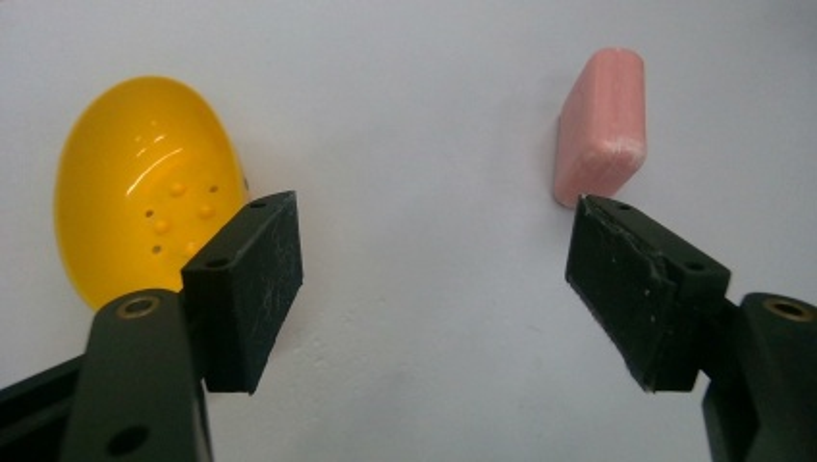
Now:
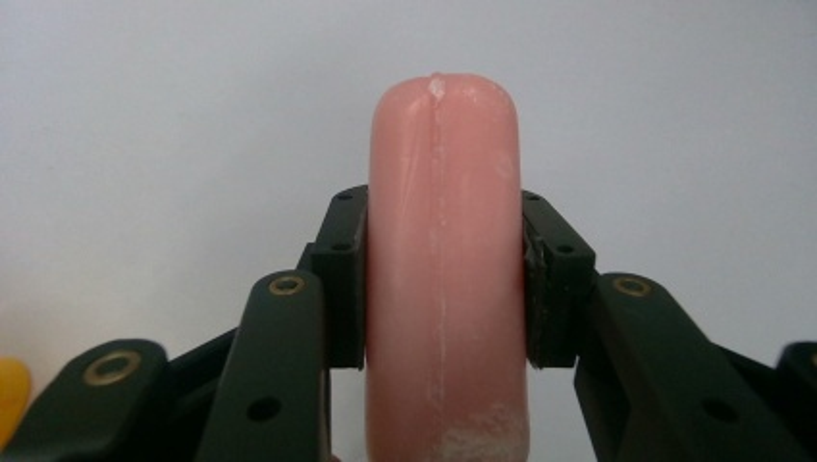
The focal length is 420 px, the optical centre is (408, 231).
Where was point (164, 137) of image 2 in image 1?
[349, 56]
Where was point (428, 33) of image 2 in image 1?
[544, 28]
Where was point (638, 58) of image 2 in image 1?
[695, 69]
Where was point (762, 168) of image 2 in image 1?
[785, 151]
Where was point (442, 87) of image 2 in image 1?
moved
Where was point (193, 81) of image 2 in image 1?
[374, 27]
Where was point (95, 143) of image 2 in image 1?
[300, 51]
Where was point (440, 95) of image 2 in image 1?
moved
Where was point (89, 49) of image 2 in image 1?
out of view
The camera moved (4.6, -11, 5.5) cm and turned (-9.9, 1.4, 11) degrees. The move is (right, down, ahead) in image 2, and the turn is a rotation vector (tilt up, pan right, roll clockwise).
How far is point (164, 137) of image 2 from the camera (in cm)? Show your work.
In image 1: (349, 56)
Lens distortion: small
Without the rotation = (349, 56) rotated by (9.9, -1.4, -11) degrees = (290, -20)
Disparity in y = -20 - 137 = -157 px
Pixels from centre = -20 - 231 = -251 px
Depth = (focal length · move down - pixels from centre · move ahead) / disparity = (420 · (-11) - (-251) · 5.5) / (-157) = (-4620 - (-1380.5)) / (-157) = -3239.5 / (-157) = 20.6 cm
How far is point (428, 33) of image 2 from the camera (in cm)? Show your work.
In image 1: (544, 28)
Lens distortion: small
Without the rotation = (544, 28) rotated by (9.9, -1.4, -11) degrees = (495, -93)
Disparity in y = -93 - 33 = -126 px
Pixels from centre = -93 - 231 = -324 px
Depth = (focal length · move down - pixels from centre · move ahead) / disparity = (420 · (-11) - (-324) · 5.5) / (-126) = (-4620 - (-1782)) / (-126) = -2838 / (-126) = 22.5 cm
